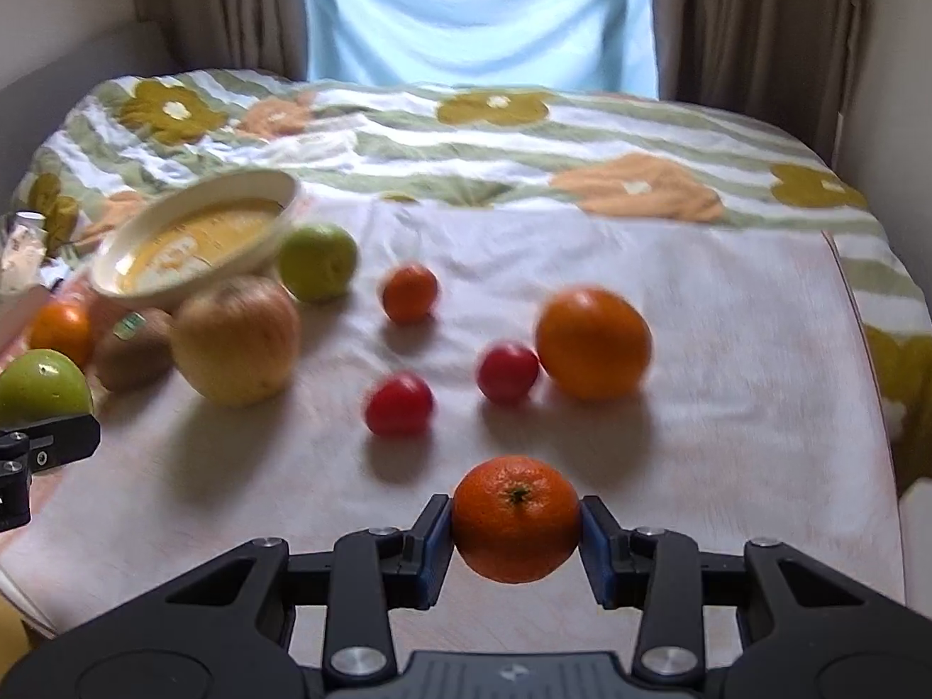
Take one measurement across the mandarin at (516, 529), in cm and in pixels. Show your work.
True span ≈ 3.3 cm
Edge pixels: (516, 455), (516, 582)
Span in pixels = 582 - 455 = 127 px
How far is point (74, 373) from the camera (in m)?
0.167
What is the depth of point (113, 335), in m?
0.267
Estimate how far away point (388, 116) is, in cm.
106.3
